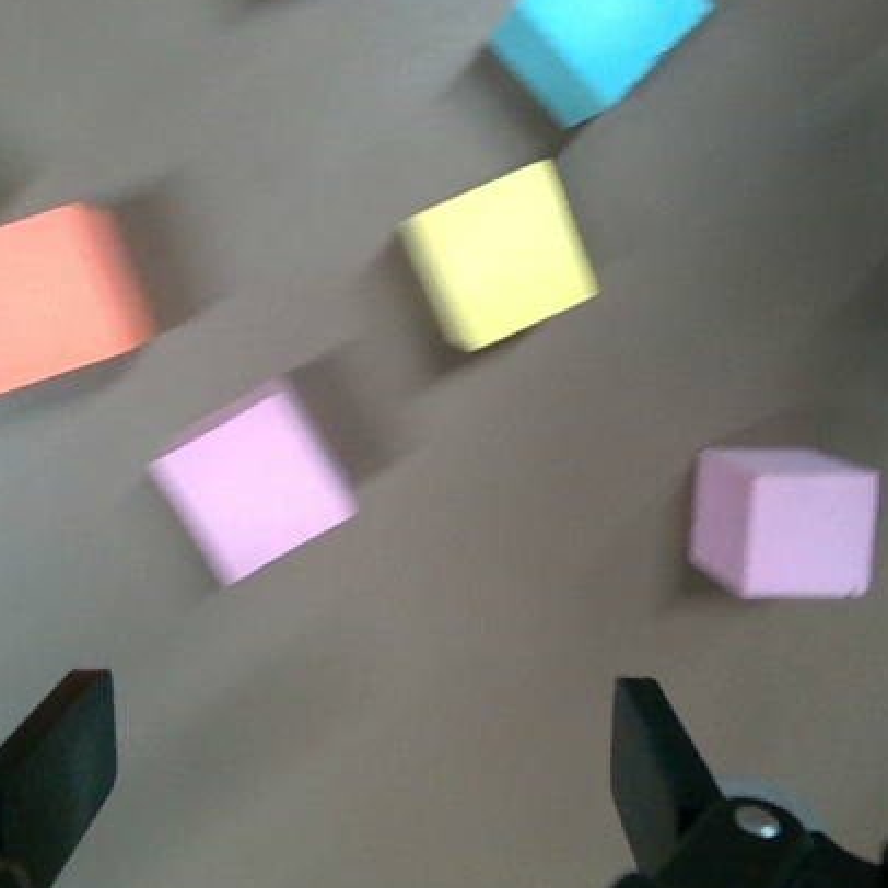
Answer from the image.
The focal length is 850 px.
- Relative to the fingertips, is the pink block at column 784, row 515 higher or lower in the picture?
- Higher
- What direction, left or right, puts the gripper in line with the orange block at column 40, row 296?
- Left
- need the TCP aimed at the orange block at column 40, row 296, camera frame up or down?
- Up
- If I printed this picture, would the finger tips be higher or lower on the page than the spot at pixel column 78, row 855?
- Higher
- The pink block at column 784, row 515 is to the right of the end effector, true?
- Yes
